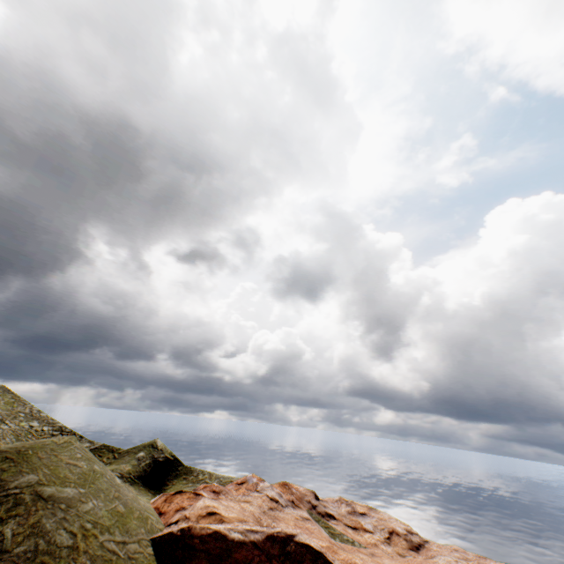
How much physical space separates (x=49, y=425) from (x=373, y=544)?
4641cm

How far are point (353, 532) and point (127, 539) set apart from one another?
93.1 ft

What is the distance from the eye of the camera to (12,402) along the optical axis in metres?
43.4

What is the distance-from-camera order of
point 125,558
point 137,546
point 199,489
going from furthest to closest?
1. point 199,489
2. point 137,546
3. point 125,558

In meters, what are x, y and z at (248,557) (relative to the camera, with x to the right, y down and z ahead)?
(-2.14, 17.87, 18.30)

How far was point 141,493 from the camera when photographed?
101ft

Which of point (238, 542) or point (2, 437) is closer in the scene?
point (238, 542)

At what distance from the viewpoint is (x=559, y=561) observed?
63.2 meters

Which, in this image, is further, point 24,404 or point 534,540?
point 534,540

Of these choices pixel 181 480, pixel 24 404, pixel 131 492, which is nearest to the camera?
pixel 131 492

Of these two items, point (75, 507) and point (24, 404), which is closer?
point (75, 507)

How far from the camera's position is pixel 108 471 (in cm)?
2173

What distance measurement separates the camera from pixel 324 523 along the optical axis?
3216 cm

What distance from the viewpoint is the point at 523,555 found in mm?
64062

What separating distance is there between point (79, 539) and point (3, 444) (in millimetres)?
30471

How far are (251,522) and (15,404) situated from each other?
42.9 metres

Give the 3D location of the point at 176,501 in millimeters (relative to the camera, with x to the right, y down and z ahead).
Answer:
(-8700, 18164, 23297)

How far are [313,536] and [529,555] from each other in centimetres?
7732

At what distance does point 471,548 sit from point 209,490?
75.1m

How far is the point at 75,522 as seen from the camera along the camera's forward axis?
15570mm

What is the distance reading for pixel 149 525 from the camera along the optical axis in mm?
19375

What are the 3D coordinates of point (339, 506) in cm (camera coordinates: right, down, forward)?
(776, 3015, 3791)

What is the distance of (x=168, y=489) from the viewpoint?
33281mm
